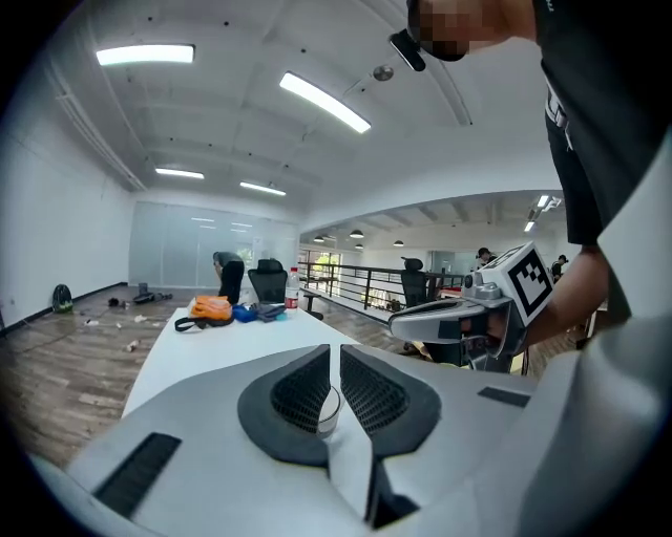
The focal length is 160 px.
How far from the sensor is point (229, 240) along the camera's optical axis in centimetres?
442.7

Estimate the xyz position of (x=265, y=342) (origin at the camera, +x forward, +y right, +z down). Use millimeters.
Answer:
(457, -236, 244)

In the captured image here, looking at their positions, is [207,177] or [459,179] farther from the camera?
[207,177]

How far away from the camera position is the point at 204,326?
449mm

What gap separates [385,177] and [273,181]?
3.83 metres

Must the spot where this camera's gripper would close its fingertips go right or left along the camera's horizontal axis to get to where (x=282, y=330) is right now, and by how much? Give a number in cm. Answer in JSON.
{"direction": "left", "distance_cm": 21.8}

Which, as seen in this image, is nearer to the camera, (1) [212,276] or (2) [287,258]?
(1) [212,276]

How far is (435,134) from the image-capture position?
6.841 feet

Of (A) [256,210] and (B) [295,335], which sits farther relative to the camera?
(A) [256,210]

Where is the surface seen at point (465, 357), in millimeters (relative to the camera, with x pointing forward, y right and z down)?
(146, 154, 109)

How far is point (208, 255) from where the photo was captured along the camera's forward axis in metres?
4.03

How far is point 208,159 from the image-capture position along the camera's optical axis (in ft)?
10.73

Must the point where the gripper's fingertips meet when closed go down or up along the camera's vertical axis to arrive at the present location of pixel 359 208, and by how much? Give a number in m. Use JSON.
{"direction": "up", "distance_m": 1.450}

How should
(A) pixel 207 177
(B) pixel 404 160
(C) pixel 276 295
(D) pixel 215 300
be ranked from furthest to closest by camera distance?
(A) pixel 207 177, (B) pixel 404 160, (C) pixel 276 295, (D) pixel 215 300

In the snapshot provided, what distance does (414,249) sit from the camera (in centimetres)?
540.9

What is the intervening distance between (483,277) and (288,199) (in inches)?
248.37

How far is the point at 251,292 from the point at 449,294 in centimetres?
491.5

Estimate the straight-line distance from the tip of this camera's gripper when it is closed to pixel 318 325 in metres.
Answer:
0.58

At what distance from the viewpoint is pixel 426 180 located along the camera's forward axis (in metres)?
2.32

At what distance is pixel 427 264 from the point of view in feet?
16.79

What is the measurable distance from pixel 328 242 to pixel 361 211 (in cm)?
277.5

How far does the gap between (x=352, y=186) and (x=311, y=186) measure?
1.87 metres

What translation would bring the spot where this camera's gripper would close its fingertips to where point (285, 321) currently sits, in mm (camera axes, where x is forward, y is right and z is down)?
(536, -238, 182)

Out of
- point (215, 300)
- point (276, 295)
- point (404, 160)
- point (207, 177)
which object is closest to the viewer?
point (215, 300)

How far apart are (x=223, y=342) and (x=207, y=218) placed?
5.40m

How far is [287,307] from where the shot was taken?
703mm

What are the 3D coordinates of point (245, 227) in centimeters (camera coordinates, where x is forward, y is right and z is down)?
(472.2, -307.9, -132.9)
